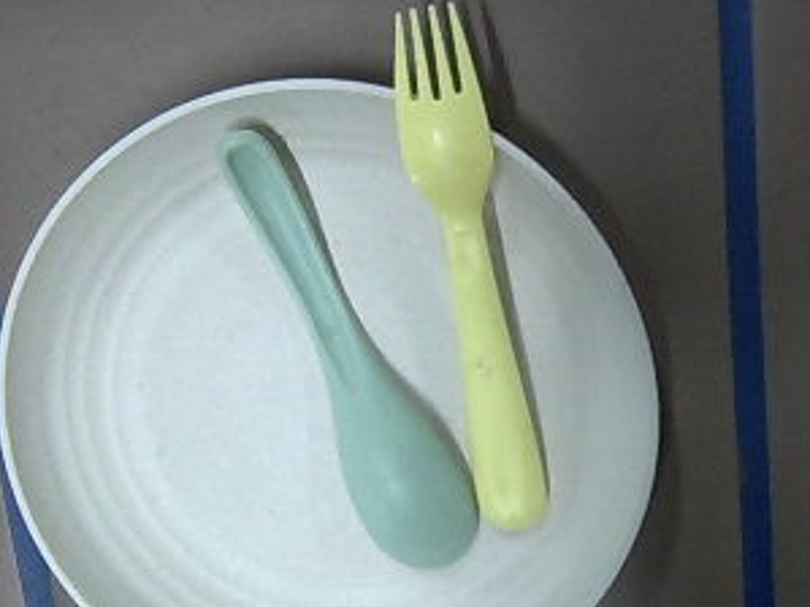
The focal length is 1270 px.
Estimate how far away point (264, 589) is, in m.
0.428
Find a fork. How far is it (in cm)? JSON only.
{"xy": [440, 112], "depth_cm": 35.3}
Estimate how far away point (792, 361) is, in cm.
40.6
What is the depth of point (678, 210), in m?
0.395
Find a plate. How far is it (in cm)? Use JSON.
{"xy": [163, 405], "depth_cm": 41.1}
